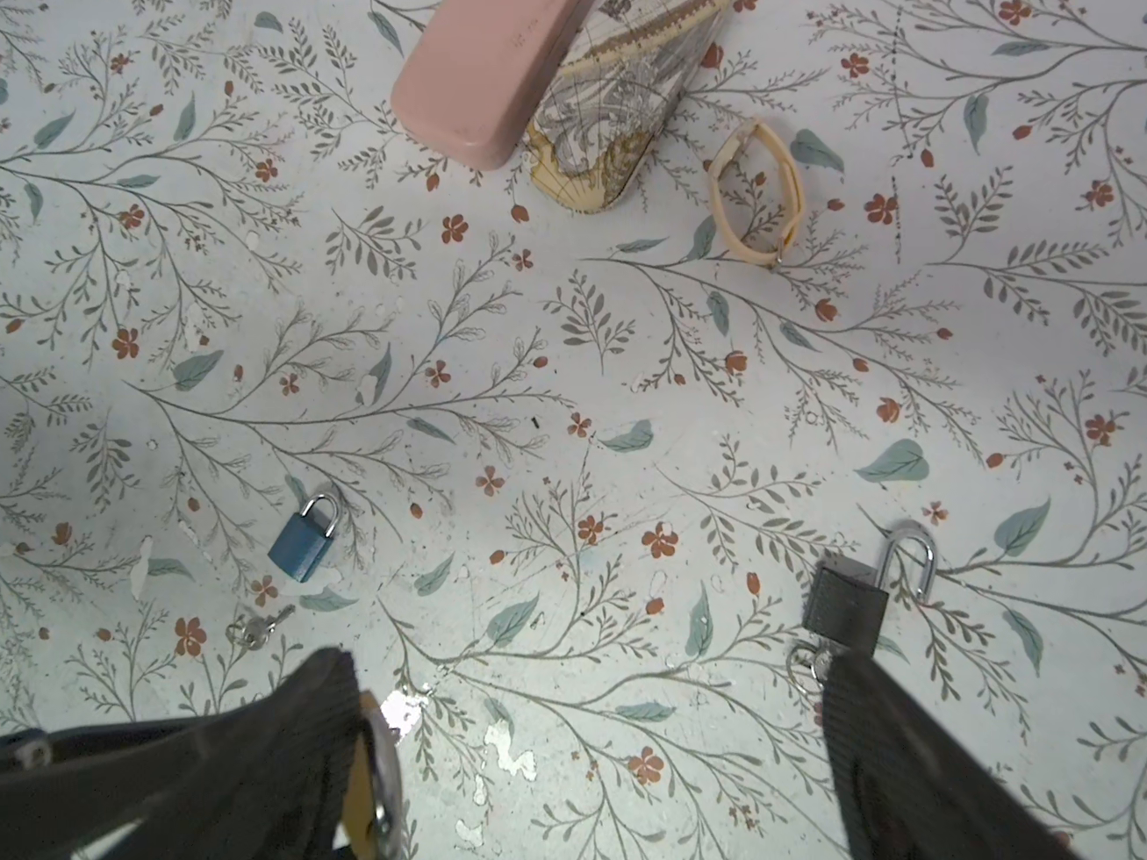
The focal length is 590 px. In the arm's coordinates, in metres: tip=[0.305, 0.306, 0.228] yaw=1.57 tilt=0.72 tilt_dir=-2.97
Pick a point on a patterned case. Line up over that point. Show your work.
Patterned case: at (647, 32)
Going straight down, the gripper lands at: (648, 563)
Error right in the image ~ 0.008 m
Error up in the image ~ 0.253 m
Image right, in the arm's axes = (cos(yaw), sin(yaw)) = (cos(1.57), sin(1.57)) = (0.001, 1.000)
Image up, in the arm's axes = (-sin(yaw), cos(yaw)) = (-1.000, 0.001)
Move = error right * image right + error up * image up = 0.008 * (0.001, 1.000) + 0.253 * (-1.000, 0.001) = (-0.253, 0.008) m
Target = tip + move = (0.305, 0.306) + (-0.253, 0.008) = (0.052, 0.314) m
Distance to move = sqrt((-0.253)**2 + 0.008**2) = 0.253 m
Lined up already (within 0.02 m)? 0.253 >= 0.02, so no
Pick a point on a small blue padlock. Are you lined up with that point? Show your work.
Small blue padlock: at (308, 533)
Going straight down, the gripper lands at: (648, 563)
Error right in the image ~ -0.177 m
Error up in the image ~ 0.014 m
Image right, in the arm's axes = (cos(yaw), sin(yaw)) = (cos(1.57), sin(1.57)) = (0.001, 1.000)
Image up, in the arm's axes = (-sin(yaw), cos(yaw)) = (-1.000, 0.001)
Move = error right * image right + error up * image up = -0.177 * (0.001, 1.000) + 0.014 * (-1.000, 0.001) = (-0.014, -0.177) m
Target = tip + move = (0.305, 0.306) + (-0.014, -0.177) = (0.291, 0.129) m
Distance to move = sqrt((-0.014)**2 + (-0.177)**2) = 0.178 m
Lined up (within 0.02 m)? 0.178 >= 0.02, so no
